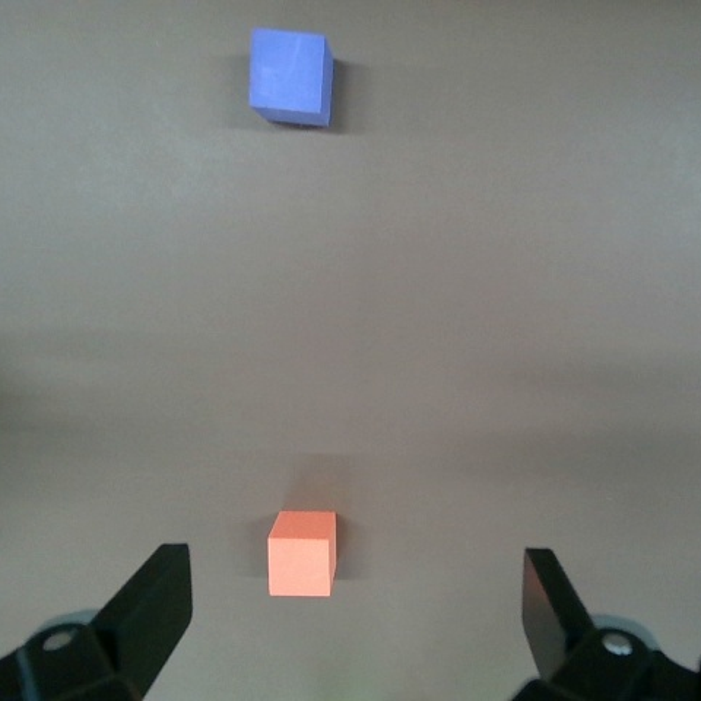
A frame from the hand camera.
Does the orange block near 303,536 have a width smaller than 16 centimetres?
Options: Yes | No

Yes

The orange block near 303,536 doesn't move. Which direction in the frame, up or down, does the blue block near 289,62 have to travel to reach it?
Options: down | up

down

